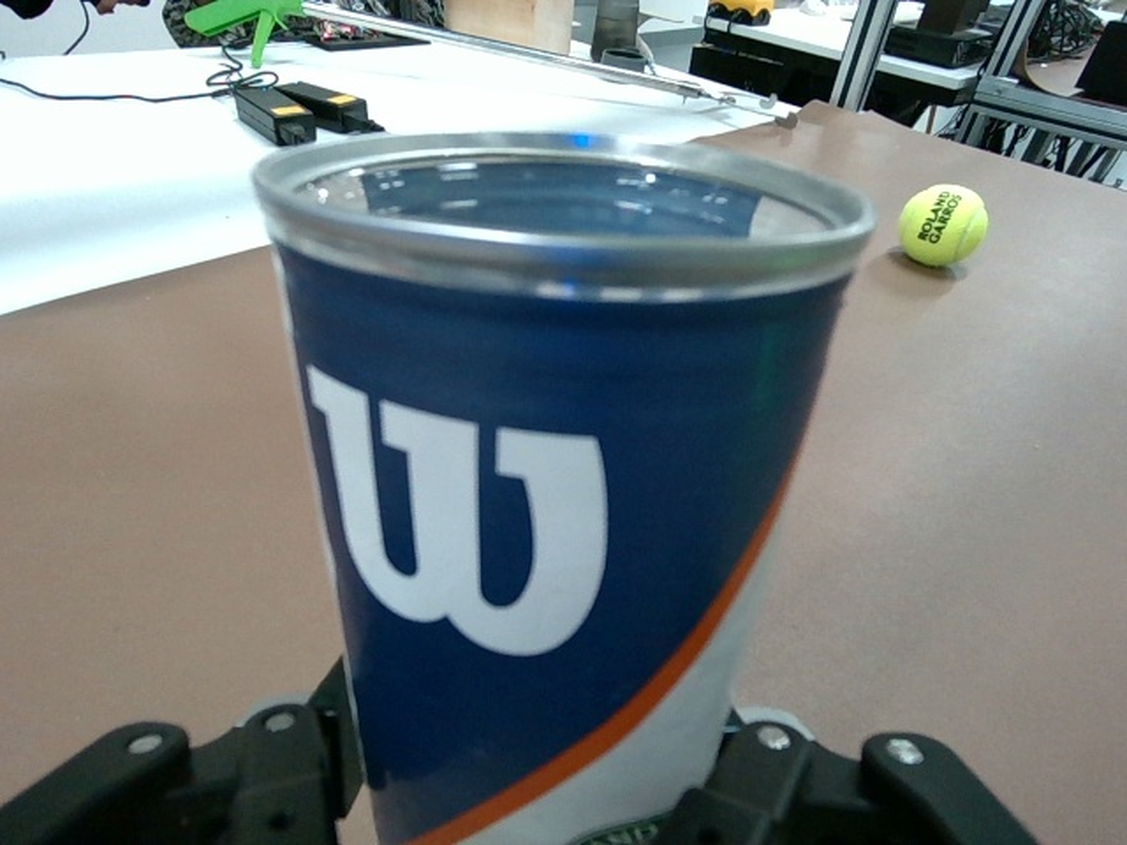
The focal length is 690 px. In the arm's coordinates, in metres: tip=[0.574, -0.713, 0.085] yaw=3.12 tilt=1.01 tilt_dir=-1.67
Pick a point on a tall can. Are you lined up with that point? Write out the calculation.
Tall can: at (560, 335)
Going straight down, the gripper lands at: (510, 835)
Offset right in the picture: about -0.002 m
Offset up in the picture: about -0.031 m (measured parallel to the ground, though from here the point appears above the landing spot)
Picture right, in the arm's axes = (cos(yaw), sin(yaw)) = (cos(3.12), sin(3.12)) = (-1.000, 0.022)
Picture up, in the arm's axes = (-sin(yaw), cos(yaw)) = (-0.022, -1.000)
Move = offset right * picture right + offset up * picture up = -0.002 * (-1.000, 0.022) + (-0.031) * (-0.022, -1.000) = (0.003, 0.031) m
Target = tip + move = (0.574, -0.713) + (0.003, 0.031) = (0.577, -0.682) m
Length of the move = sqrt(0.003^2 + 0.031^2) = 0.031 m
Lined up (within 0.02 m)? 0.031 >= 0.02, so no
